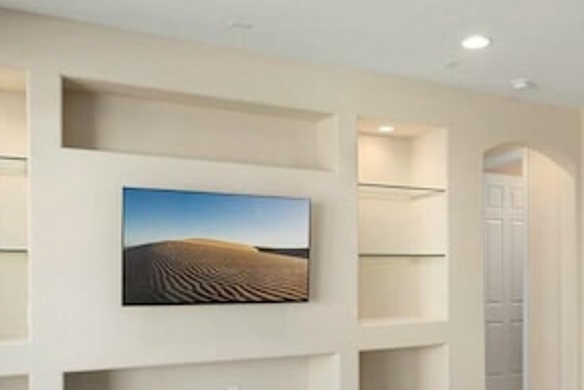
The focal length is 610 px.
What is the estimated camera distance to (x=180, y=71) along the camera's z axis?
12.6 ft

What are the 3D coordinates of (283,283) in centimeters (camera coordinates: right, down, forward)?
(-5, 57, 385)

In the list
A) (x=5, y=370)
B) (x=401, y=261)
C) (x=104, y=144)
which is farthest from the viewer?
(x=401, y=261)

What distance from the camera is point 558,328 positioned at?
5.15m

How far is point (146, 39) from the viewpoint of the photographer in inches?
149

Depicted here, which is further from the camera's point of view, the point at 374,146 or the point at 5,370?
the point at 374,146

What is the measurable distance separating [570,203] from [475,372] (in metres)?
1.76

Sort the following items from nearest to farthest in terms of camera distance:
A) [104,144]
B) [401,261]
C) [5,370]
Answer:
[5,370], [104,144], [401,261]

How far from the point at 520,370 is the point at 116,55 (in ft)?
17.6

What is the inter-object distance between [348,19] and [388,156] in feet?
5.28

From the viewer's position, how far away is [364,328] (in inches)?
162

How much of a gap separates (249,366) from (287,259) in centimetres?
84

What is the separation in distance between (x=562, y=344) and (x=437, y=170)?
79.0 inches

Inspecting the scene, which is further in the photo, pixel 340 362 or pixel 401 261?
pixel 401 261

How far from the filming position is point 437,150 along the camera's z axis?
4591 mm

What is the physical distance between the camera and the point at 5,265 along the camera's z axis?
3.63m

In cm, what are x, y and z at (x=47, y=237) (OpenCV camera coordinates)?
(-130, 25, 341)

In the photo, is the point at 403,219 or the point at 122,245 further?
the point at 403,219

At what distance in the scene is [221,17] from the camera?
11.5ft

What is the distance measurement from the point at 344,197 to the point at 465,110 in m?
1.24

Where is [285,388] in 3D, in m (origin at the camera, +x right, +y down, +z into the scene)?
(-0.04, 1.37, 4.19)

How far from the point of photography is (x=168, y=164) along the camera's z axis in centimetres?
373

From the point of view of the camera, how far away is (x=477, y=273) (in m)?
4.51
